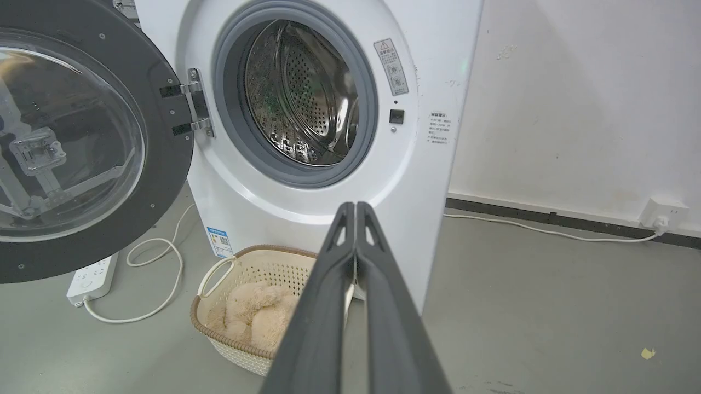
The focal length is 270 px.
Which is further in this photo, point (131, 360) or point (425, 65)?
point (131, 360)

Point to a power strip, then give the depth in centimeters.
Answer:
(91, 279), 72.3 centimeters

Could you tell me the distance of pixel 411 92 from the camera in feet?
1.321

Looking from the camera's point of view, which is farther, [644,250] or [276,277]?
[644,250]

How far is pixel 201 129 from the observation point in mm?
577

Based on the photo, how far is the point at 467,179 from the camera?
0.962 m

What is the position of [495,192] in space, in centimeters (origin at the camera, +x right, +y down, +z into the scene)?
(52.3, -0.3, 94.5)

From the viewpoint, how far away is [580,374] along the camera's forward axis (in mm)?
520

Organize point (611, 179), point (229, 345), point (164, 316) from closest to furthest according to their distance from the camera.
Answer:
1. point (229, 345)
2. point (164, 316)
3. point (611, 179)

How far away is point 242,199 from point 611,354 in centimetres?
89.2

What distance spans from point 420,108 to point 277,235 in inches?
17.13

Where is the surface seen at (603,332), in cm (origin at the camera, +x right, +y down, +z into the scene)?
(59.5, 32.4, 59.1)

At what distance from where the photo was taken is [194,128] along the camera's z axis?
0.547 m

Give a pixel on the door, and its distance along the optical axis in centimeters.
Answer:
(165, 143), 50.5 centimeters

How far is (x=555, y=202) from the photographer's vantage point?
0.886 m

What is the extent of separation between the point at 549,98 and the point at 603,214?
17.50 inches

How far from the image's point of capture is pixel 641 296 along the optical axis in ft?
2.176

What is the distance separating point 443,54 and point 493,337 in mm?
604

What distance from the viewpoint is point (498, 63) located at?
762mm
